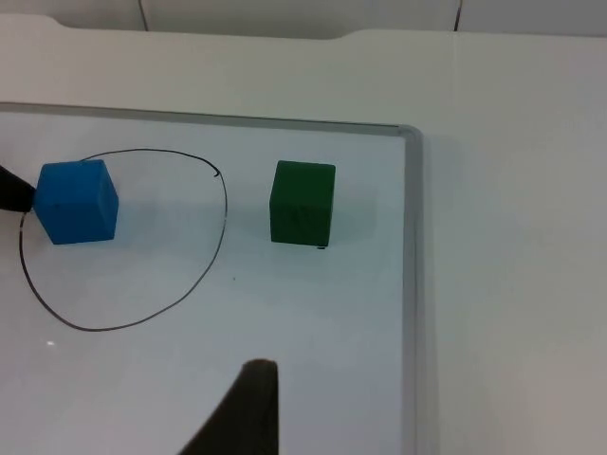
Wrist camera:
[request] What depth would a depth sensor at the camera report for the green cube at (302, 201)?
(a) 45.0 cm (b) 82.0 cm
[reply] a
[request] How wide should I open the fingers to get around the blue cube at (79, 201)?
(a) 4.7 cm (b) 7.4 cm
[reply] b
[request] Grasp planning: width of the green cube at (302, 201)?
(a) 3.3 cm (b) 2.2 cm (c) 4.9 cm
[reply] c
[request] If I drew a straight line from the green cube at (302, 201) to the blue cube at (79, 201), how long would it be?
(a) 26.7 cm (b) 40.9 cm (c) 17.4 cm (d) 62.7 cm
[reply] c
